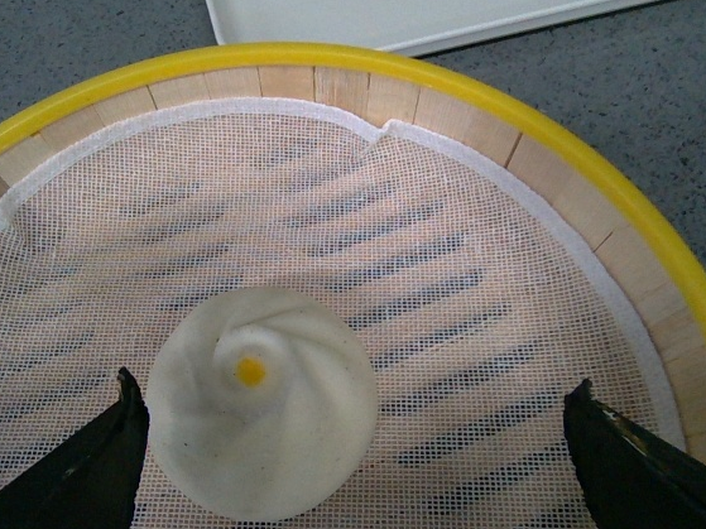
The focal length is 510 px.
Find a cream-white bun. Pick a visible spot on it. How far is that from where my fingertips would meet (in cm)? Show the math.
Where the fingertips would meet: pixel (349, 410), depth ~ 10.2 cm
Cream-white bun: pixel (262, 397), depth ~ 10.6 cm
Ahead = object depth - fingertip depth = 10.6 - 10.2 = 0.4 cm
Right of the fingertips ~ -1.8 cm
Down from the fingertips ~ -0.2 cm
Total distance = sqrt(ahead**2 + right**2 + down**2) = sqrt(0.4**2 + (-1.8)**2 + (-0.2)**2) = 1.9 cm
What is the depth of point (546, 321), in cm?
14.4
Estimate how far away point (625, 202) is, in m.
0.12
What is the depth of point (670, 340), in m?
0.12
